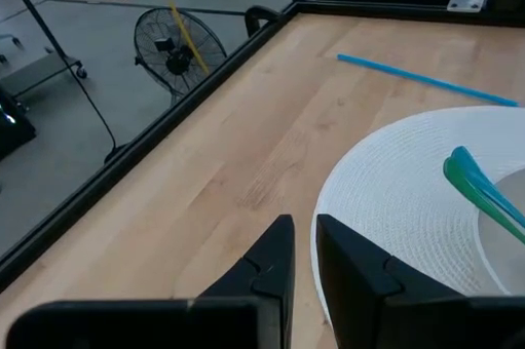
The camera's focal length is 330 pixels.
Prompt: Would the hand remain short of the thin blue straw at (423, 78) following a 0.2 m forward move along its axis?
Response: Yes

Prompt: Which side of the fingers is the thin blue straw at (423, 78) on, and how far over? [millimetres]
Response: Best guess: 200 mm to the right.

